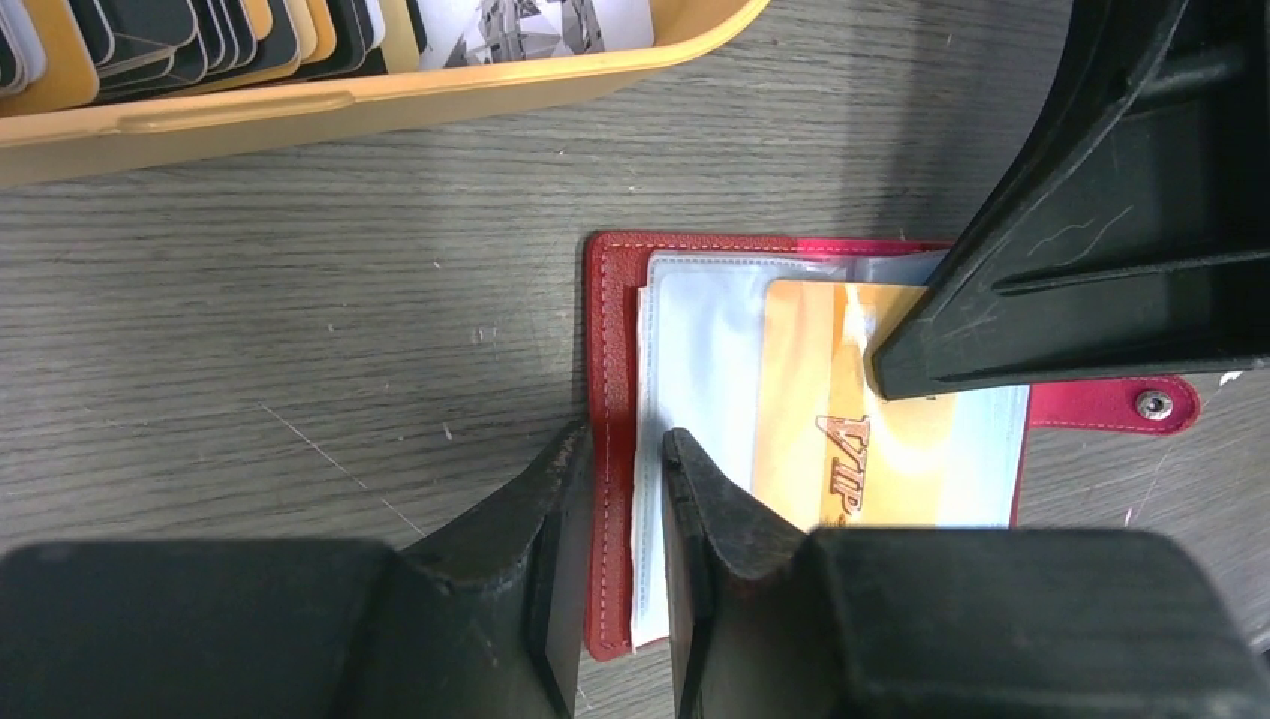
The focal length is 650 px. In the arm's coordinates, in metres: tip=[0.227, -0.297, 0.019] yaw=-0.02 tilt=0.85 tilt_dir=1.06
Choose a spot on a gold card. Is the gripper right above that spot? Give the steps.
Gold card: pixel (816, 390)
Spot straight below the gripper: (620, 438)
Offset right in the image ~ 0.054 m
Offset up in the image ~ 0.008 m
Image right, in the arm's axes = (cos(yaw), sin(yaw)) = (cos(-0.02), sin(-0.02)) = (1.000, -0.020)
Image up, in the arm's axes = (-sin(yaw), cos(yaw)) = (0.020, 1.000)
Move = offset right * image right + offset up * image up = 0.054 * (1.000, -0.020) + 0.008 * (0.020, 1.000) = (0.054, 0.007) m
New position = tip + move = (0.227, -0.297) + (0.054, 0.007) = (0.281, -0.290) m
Distance to move = sqrt(0.054**2 + 0.007**2) = 0.054 m
Lined up (within 0.02 m)? 0.054 >= 0.02, so no
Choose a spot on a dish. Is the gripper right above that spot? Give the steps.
Dish: pixel (375, 105)
Spot straight below the gripper: (620, 438)
Offset right in the image ~ -0.054 m
Offset up in the image ~ 0.062 m
Image right, in the arm's axes = (cos(yaw), sin(yaw)) = (cos(-0.02), sin(-0.02)) = (1.000, -0.020)
Image up, in the arm's axes = (-sin(yaw), cos(yaw)) = (0.020, 1.000)
Move = offset right * image right + offset up * image up = -0.054 * (1.000, -0.020) + 0.062 * (0.020, 1.000) = (-0.053, 0.063) m
New position = tip + move = (0.227, -0.297) + (-0.053, 0.063) = (0.174, -0.234) m
Distance to move = sqrt((-0.053)**2 + 0.063**2) = 0.082 m
Lined up (within 0.02 m)? 0.082 >= 0.02, so no
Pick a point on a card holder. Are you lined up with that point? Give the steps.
Card holder: pixel (611, 300)
Spot straight below the gripper: (620, 438)
Offset right in the image ~ -0.002 m
Offset up in the image ~ 0.033 m
Image right, in the arm's axes = (cos(yaw), sin(yaw)) = (cos(-0.02), sin(-0.02)) = (1.000, -0.020)
Image up, in the arm's axes = (-sin(yaw), cos(yaw)) = (0.020, 1.000)
Move = offset right * image right + offset up * image up = -0.002 * (1.000, -0.020) + 0.033 * (0.020, 1.000) = (-0.001, 0.033) m
New position = tip + move = (0.227, -0.297) + (-0.001, 0.033) = (0.226, -0.264) m
Distance to move = sqrt((-0.001)**2 + 0.033**2) = 0.033 m
Lined up (within 0.02 m)? 0.033 >= 0.02, so no
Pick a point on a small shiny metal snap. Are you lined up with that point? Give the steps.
Small shiny metal snap: pixel (1150, 402)
Spot straight below the gripper: (620, 438)
Offset right in the image ~ 0.178 m
Offset up in the image ~ -0.003 m
Image right, in the arm's axes = (cos(yaw), sin(yaw)) = (cos(-0.02), sin(-0.02)) = (1.000, -0.020)
Image up, in the arm's axes = (-sin(yaw), cos(yaw)) = (0.020, 1.000)
Move = offset right * image right + offset up * image up = 0.178 * (1.000, -0.020) + (-0.003) * (0.020, 1.000) = (0.178, -0.007) m
New position = tip + move = (0.227, -0.297) + (0.178, -0.007) = (0.405, -0.304) m
Distance to move = sqrt(0.178**2 + (-0.007)**2) = 0.178 m
Lined up (within 0.02 m)? 0.178 >= 0.02, so no
